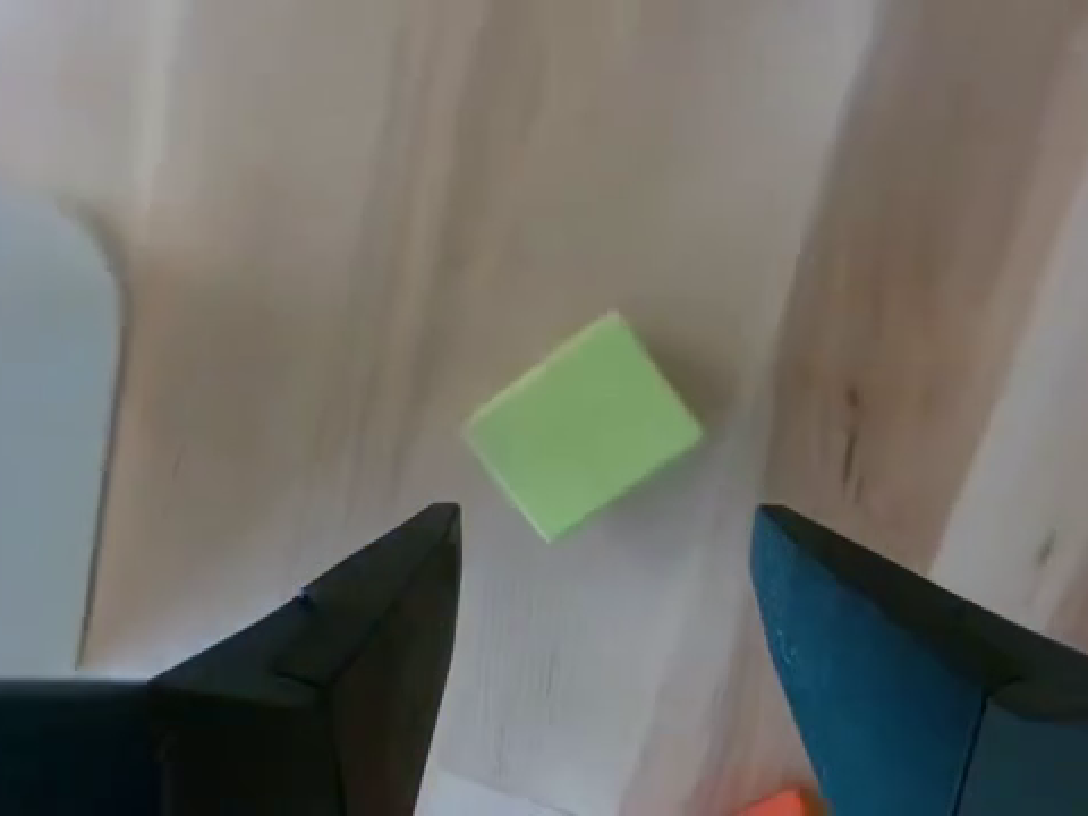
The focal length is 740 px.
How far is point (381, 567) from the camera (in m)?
0.08
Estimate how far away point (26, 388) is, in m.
0.14
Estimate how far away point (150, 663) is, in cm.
17.6
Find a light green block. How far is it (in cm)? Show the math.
Position in the image: (588, 422)
Opposite edges: (502, 485), (658, 373)
Apparent size = √((658 - 502)² + (485 - 373)²) = 192 px
Actual size ≈ 3.6 cm
Distance = focal length · actual size / apparent size = 740 · 3.6 / 192 = 13.9 cm
